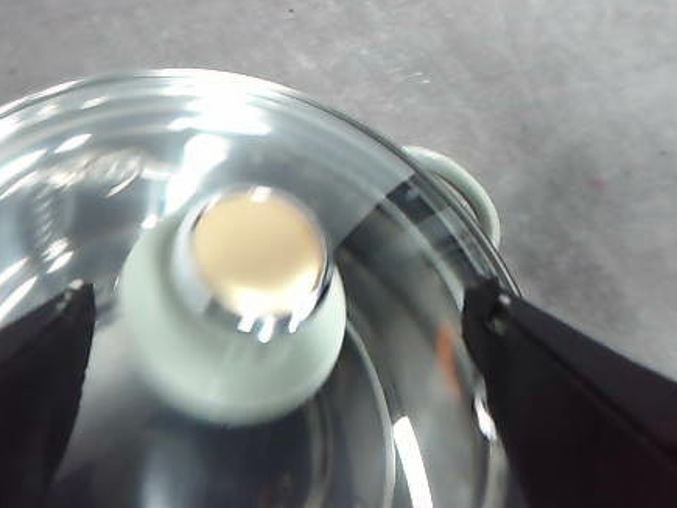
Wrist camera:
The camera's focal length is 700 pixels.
**How far away from the fingertips is the lid at pixel [83, 254]? (Unit: centimeters) A rough figure will do.**
20 cm.

